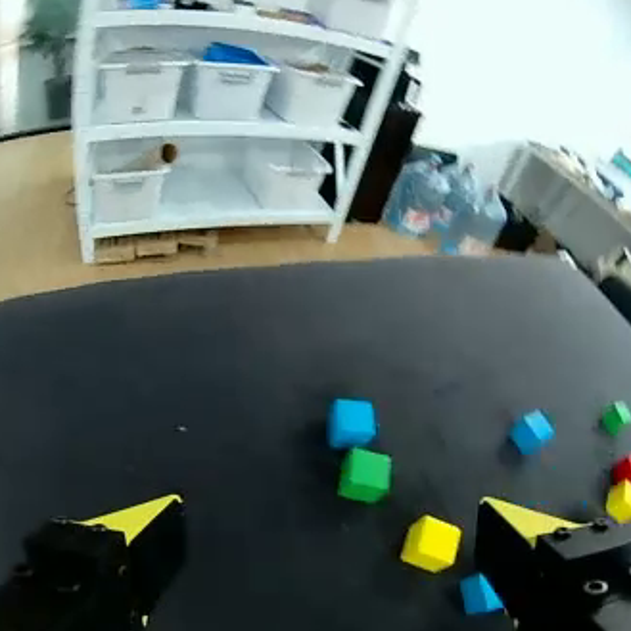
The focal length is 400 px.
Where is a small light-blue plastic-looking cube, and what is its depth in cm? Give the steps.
Pixel: (351, 419)
Endpoints: (328, 423), (376, 423)
Apparent size = 376 - 328 = 48 px
Real size ≈ 3.9 cm
Distance from the camera = focal length * real size / apparent size = 400 * 3.9 / 48 = 32.5 cm
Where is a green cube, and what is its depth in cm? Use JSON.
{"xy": [369, 470], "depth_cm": 29.2}
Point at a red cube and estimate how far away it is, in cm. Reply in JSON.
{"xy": [628, 470], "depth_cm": 36.9}
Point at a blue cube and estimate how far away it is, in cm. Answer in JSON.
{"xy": [534, 432], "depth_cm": 36.5}
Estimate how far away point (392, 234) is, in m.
2.128
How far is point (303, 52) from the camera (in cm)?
148.2
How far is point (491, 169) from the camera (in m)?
2.477
